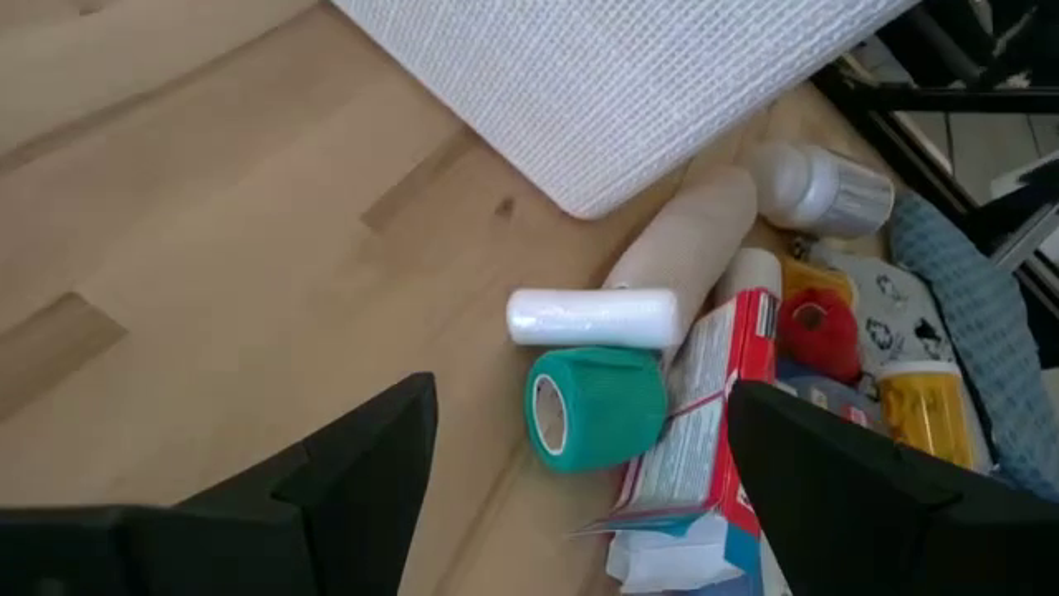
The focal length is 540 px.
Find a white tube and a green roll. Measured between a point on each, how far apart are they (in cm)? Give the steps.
White tube: at (591, 315), depth ~ 23.5 cm
Green roll: at (598, 411), depth ~ 21.7 cm
Gap across the image ~ 3.8 cm
Depth gap = 23.5 - 21.7 = 1.8 cm
Total distance = sqrt(gap across the image**2 + depth gap**2) = sqrt(3.8**2 + 1.8**2) = 4.2 cm
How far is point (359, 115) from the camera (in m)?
0.268
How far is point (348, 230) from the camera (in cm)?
24.0
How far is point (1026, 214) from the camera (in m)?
0.606
